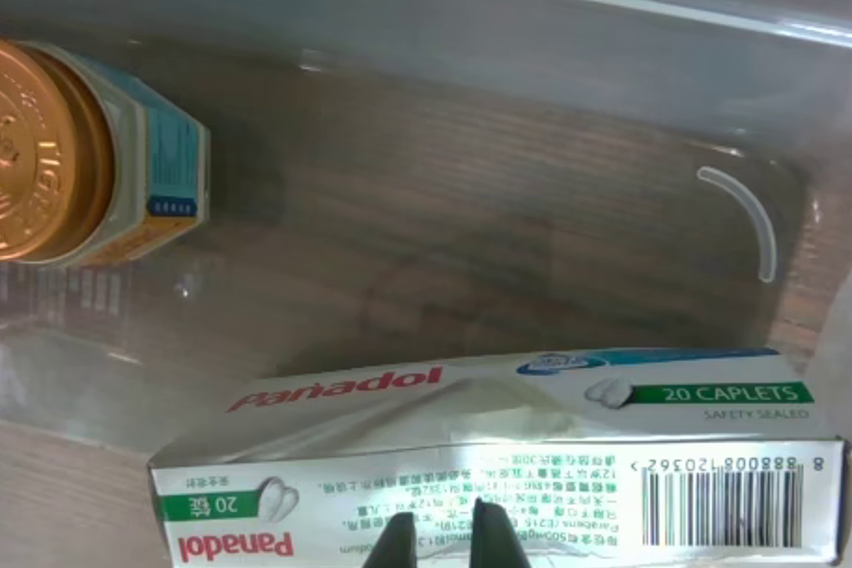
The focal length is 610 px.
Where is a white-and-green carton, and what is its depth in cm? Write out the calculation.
Position in the image: (656, 456)
Opposite edges: (150, 472), (845, 452)
Size in the image = √((845 - 150)² + (472 - 452)²) = 695 px
True size ≈ 12.2 cm
Depth = focal length × true size / size in the image = 610 × 12.2 / 695 = 10.7 cm
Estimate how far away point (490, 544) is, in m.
0.08
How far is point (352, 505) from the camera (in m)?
0.11
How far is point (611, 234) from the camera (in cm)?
14.9
